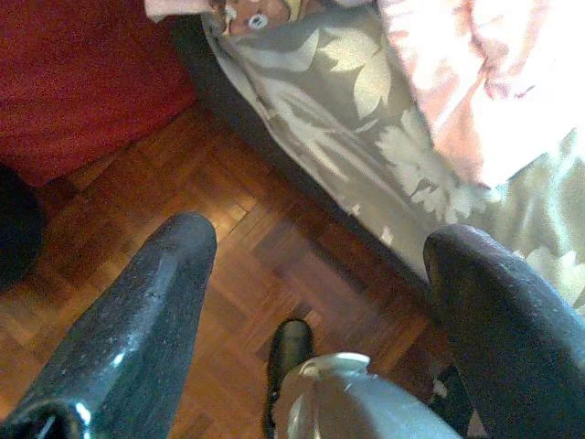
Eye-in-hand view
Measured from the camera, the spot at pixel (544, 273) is 11.6 in away.
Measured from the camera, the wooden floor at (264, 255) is 25.6 in away.
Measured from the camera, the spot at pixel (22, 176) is 22.2 in away.
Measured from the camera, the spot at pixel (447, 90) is 9.8 in away.
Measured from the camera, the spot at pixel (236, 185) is 26.2 in away.
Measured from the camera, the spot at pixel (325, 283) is 25.5 in away.
